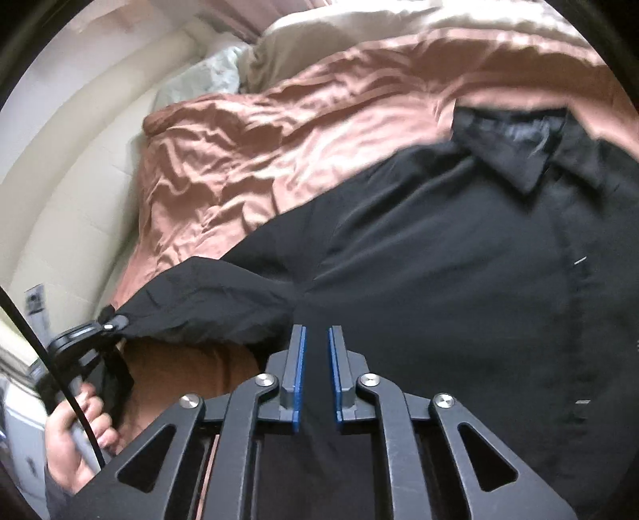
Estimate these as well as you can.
1. Is it point column 185, row 430 or point column 503, row 307 that's farther from the camera? Format: JSON
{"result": "point column 503, row 307"}
2. Is it point column 514, row 338 or point column 109, row 266 that's farther from the camera? Format: JSON
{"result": "point column 109, row 266"}
3. Is it point column 249, row 463 or point column 322, row 161 that's farther from the camera? Format: JSON
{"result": "point column 322, row 161"}
4. From where this photo was taken, how far away is point column 484, row 319 (cm)? Format: JSON
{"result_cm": 13.7}
5. Can you measure point column 322, row 161 to point column 484, row 319 (cm)? Format: JSON
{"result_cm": 26.3}
6. Tell me how far it is between point column 514, row 338 and point column 109, row 266. Give it in cm. Format: JSON
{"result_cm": 89.8}
